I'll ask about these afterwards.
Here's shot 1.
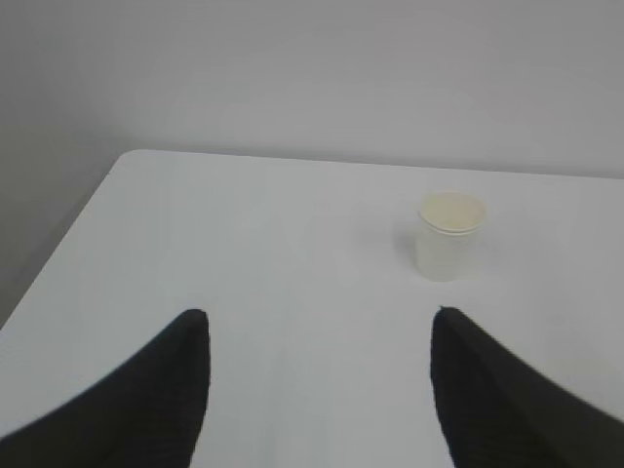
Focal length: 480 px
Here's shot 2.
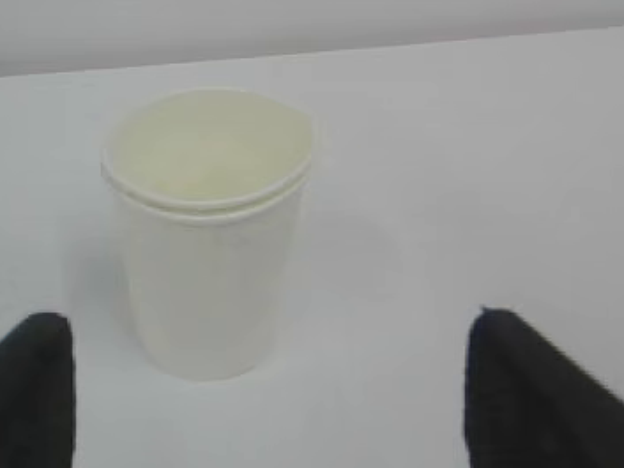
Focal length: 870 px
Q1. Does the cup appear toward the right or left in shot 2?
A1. left

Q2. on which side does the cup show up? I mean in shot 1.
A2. right

